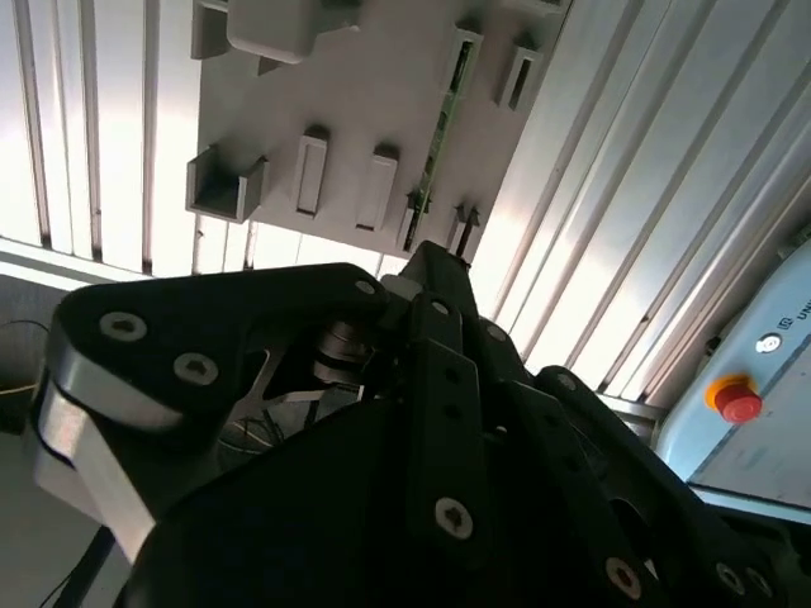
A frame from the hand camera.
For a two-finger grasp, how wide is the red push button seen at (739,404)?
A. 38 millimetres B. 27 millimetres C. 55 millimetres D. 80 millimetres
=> B
